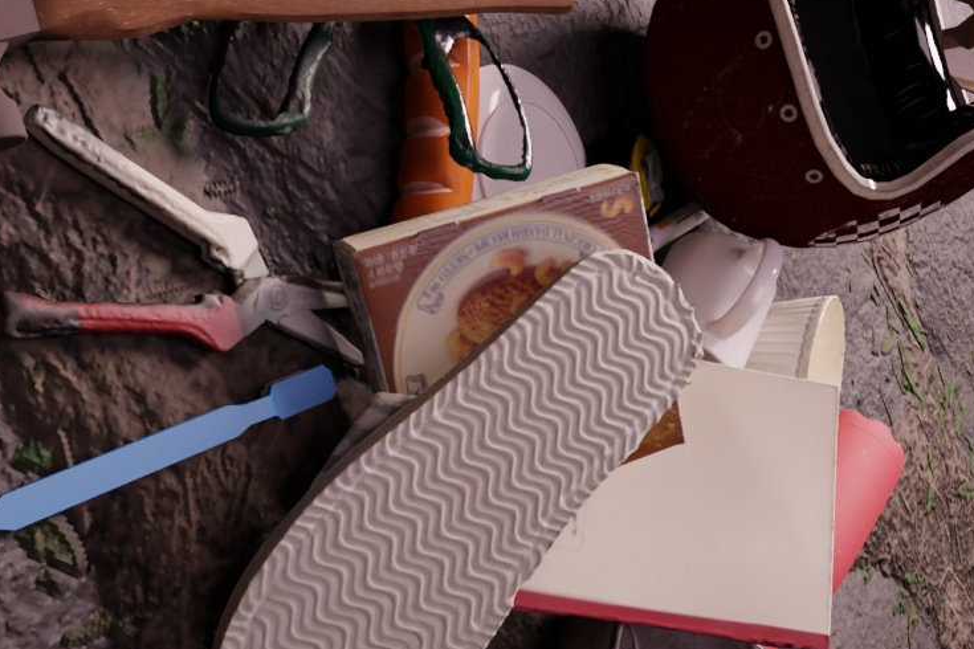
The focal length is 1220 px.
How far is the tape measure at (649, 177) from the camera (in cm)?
75.0
